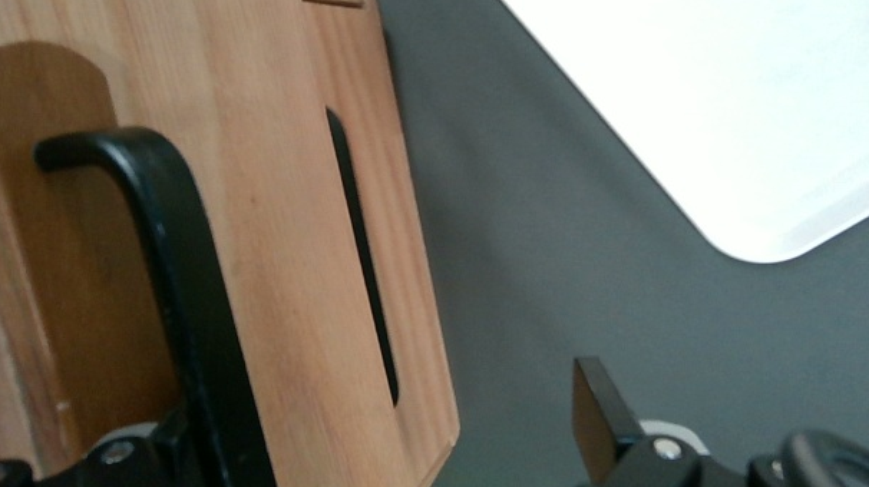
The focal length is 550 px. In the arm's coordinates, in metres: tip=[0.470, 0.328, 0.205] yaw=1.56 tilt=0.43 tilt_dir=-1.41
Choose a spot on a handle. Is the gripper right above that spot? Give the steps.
Handle: at (154, 178)
Spot straight below the gripper: (572, 194)
Gap right in the picture ≈ -0.035 m
Gap up in the picture ≈ 0.061 m
Picture right, in the arm's axes = (cos(yaw), sin(yaw)) = (cos(1.56), sin(1.56)) = (0.011, 1.000)
Picture up, in the arm's axes = (-sin(yaw), cos(yaw)) = (-1.000, 0.011)
Move = gap right * picture right + gap up * picture up = -0.035 * (0.011, 1.000) + 0.061 * (-1.000, 0.011) = (-0.061, -0.034) m
New position = tip + move = (0.470, 0.328) + (-0.061, -0.034) = (0.409, 0.294) m
Length of the move = sqrt((-0.061)^2 + (-0.034)^2) = 0.070 m
Lined up (within 0.02 m)? 0.070 >= 0.02, so no
